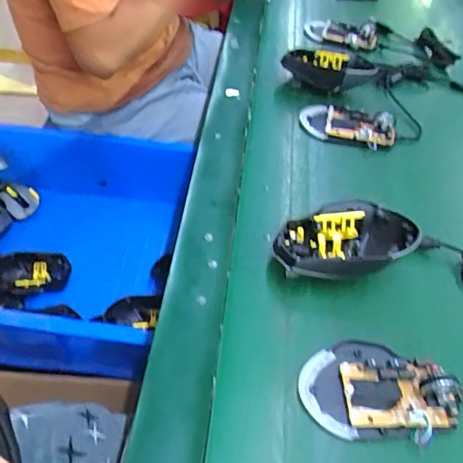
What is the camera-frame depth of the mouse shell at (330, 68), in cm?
61.1
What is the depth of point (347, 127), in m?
0.537
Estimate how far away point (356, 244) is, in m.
0.389
